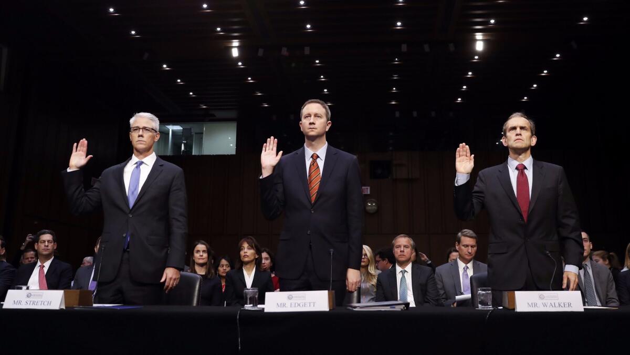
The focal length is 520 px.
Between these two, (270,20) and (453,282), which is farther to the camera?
(270,20)

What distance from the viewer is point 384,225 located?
39.3 feet

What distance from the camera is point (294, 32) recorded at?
8555mm

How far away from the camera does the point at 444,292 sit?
4.61 metres

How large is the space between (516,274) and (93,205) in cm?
202

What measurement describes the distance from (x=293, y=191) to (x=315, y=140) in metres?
0.29

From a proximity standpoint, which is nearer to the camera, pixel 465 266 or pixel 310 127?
pixel 310 127

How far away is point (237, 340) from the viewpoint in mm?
1553

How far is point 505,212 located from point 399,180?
388 inches

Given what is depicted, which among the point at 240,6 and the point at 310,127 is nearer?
the point at 310,127

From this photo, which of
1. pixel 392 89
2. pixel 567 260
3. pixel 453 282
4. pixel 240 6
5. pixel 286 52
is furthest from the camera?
pixel 392 89

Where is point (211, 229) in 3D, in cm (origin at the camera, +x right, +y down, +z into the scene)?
(-244, 121, 1223)

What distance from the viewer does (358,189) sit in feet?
8.18

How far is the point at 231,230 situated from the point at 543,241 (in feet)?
34.1

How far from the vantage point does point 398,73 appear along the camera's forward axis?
10039 millimetres

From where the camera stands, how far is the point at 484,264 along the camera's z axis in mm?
4859

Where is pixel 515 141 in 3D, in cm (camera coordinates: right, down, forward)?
(97, -17, 250)

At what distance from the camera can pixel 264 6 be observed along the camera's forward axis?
303 inches

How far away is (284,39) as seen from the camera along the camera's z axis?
8.75 meters

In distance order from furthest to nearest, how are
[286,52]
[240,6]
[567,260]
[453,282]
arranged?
[286,52] → [240,6] → [453,282] → [567,260]

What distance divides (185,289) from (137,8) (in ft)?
21.2

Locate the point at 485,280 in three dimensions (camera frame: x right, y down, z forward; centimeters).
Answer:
(82, 50, 252)

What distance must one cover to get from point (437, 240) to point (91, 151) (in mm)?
7663
